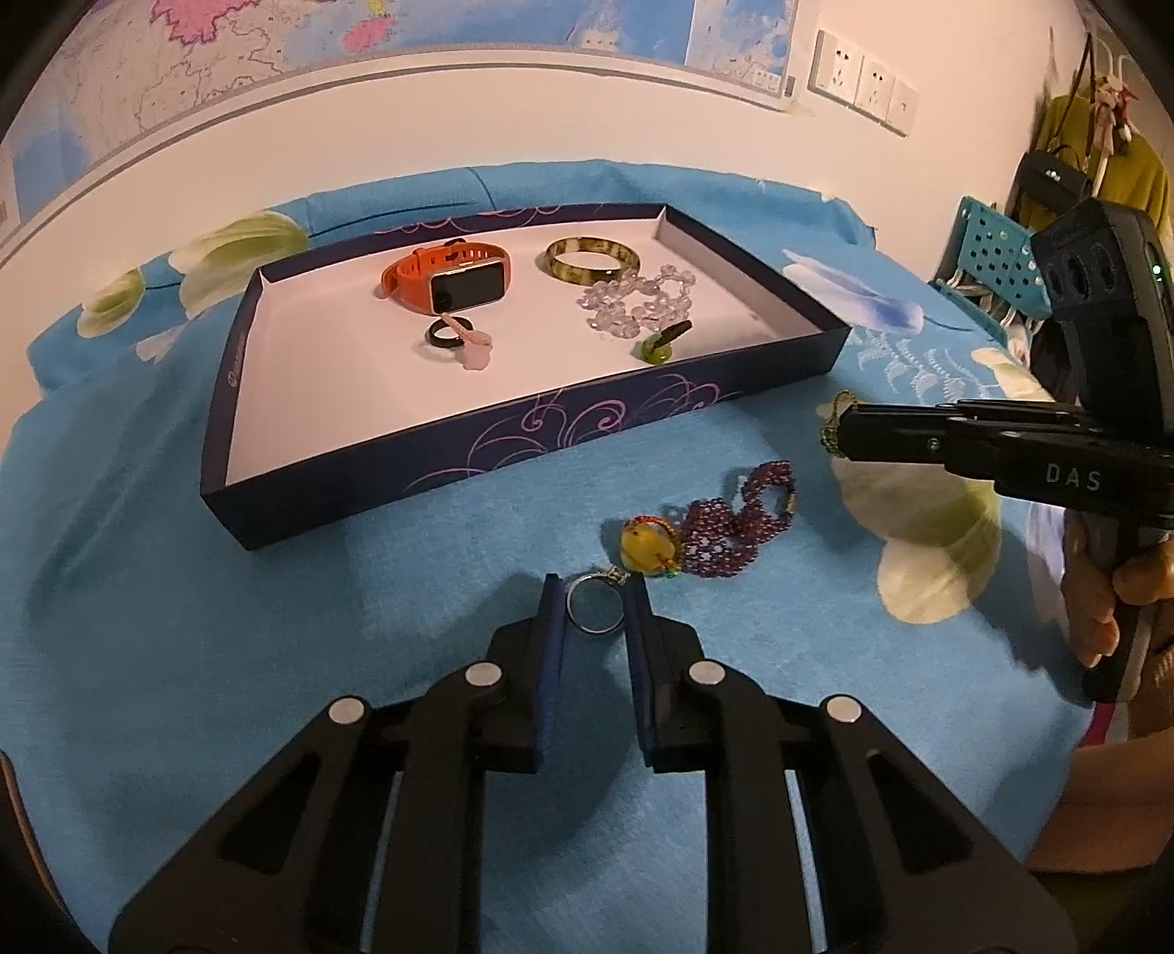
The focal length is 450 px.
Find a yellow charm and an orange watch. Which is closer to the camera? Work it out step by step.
Yellow charm: pixel (646, 547), depth ~ 13.8 cm
Orange watch: pixel (448, 279), depth ~ 20.6 cm
Depths: 13.8 < 20.6
Closer to the camera: yellow charm
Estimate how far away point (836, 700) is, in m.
0.07
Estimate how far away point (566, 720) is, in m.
0.11
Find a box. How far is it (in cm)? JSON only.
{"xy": [243, 382], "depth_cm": 16.0}
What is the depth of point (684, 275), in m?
0.28
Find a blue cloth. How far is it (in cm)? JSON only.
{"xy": [221, 624], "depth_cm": 10.5}
